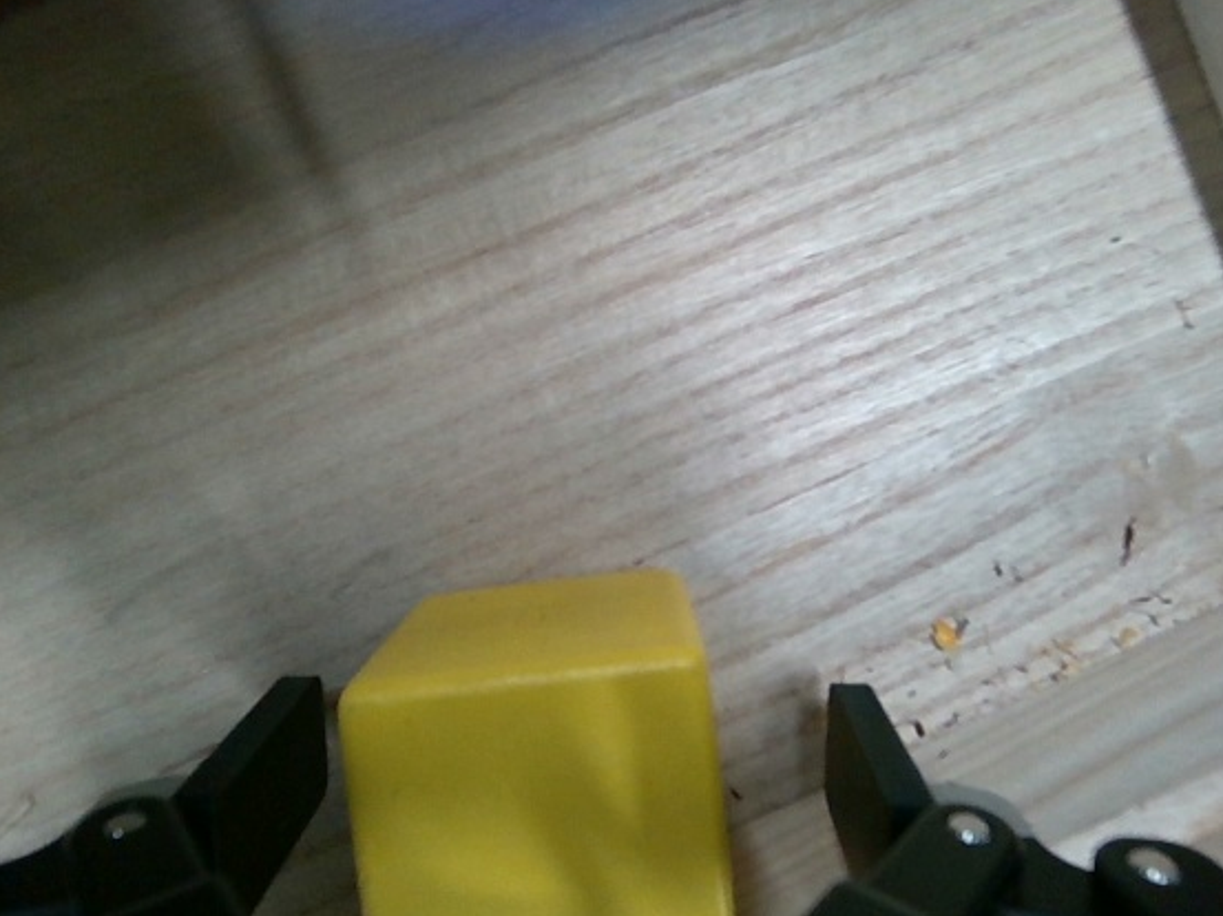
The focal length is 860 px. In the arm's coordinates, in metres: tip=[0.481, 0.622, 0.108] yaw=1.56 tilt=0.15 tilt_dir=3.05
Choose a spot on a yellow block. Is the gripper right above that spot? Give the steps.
Yellow block: at (529, 742)
Where the gripper would land: (584, 704)
Error right in the image ≈ -0.004 m
Error up in the image ≈ 0.013 m (as if seen from straight overhead; perspective puts the point's pixel below the landing spot)
Image right, in the arm's axes = (cos(yaw), sin(yaw)) = (cos(1.56), sin(1.56)) = (0.011, 1.000)
Image up, in the arm's axes = (-sin(yaw), cos(yaw)) = (-1.000, 0.011)
Move = error right × image right + error up × image up = -0.004 × (0.011, 1.000) + 0.013 × (-1.000, 0.011) = (-0.013, -0.004) m
Target = tip + move = (0.481, 0.622) + (-0.013, -0.004) = (0.468, 0.618) m
Distance to move = √((-0.013)² + (-0.004)²) = 0.014 m
Lined up (within 0.02 m)? 0.014 < 0.02, so yes
